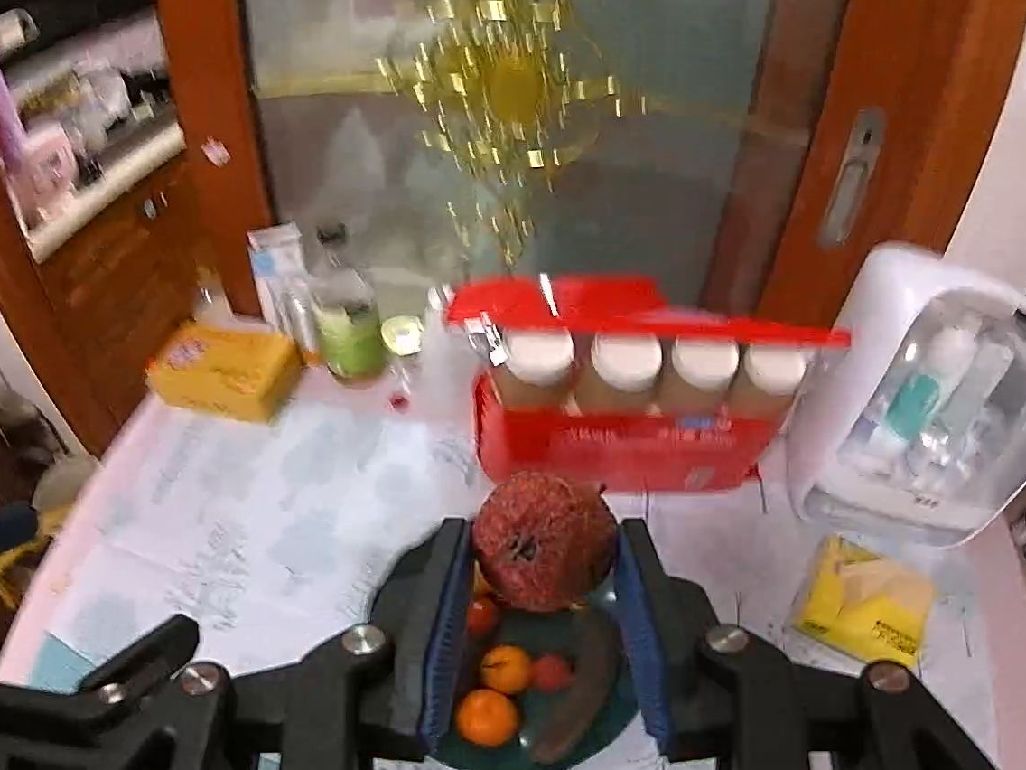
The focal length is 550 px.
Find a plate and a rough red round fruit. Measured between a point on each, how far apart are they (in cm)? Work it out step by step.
Plate: pixel (487, 758), depth: about 34.7 cm
Rough red round fruit: pixel (545, 537), depth: about 10.5 cm
Difference in the image plane: about 25.2 cm
Depth difference = 34.7 - 10.5 = 24.2 cm
Straight-line distance = sqrt(difference in the image plane^2 + depth difference^2) = sqrt(25.2^2 + 24.2^2) = 34.9 cm
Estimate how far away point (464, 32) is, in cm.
44.3
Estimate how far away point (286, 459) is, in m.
0.55
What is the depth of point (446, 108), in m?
0.50
